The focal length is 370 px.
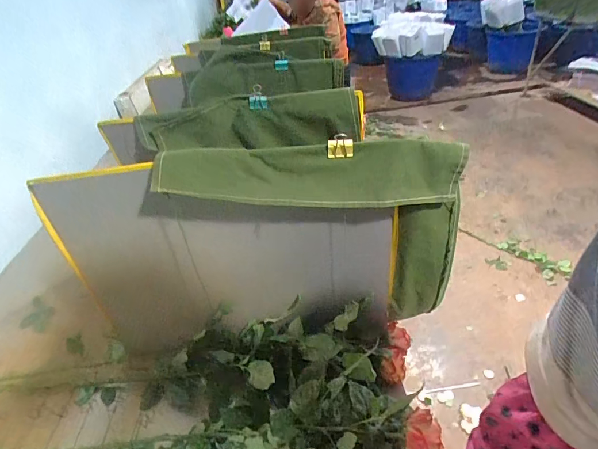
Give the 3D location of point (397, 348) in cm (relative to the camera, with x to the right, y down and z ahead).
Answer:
(16.8, 21.1, 63.6)

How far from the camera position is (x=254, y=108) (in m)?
0.68

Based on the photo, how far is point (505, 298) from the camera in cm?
161.6

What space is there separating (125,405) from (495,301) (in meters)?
1.50

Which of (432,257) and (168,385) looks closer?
(432,257)

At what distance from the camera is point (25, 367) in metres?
0.73

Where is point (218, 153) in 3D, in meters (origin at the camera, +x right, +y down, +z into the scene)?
(-0.102, -0.090, 0.474)

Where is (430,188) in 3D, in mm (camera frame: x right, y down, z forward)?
(172, -47, 490)

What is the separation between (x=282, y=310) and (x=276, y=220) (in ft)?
0.64

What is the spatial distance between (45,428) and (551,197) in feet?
7.68

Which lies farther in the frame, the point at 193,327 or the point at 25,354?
the point at 25,354

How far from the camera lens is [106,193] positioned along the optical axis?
19.57 inches

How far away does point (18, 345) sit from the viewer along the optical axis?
77.2cm

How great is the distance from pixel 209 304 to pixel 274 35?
803 mm

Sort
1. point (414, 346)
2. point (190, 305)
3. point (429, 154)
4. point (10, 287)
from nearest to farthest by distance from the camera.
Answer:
point (429, 154)
point (190, 305)
point (10, 287)
point (414, 346)

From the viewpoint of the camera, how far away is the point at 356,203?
1.623 feet

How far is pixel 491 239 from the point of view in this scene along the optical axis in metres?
1.87

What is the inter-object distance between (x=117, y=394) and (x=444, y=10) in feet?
6.74

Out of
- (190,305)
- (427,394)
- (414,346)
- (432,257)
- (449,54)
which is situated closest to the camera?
(432,257)

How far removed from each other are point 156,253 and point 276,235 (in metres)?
0.19

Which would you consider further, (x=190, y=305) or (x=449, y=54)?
(x=449, y=54)

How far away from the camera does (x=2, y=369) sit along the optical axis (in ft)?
2.40

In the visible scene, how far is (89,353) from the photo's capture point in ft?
2.40
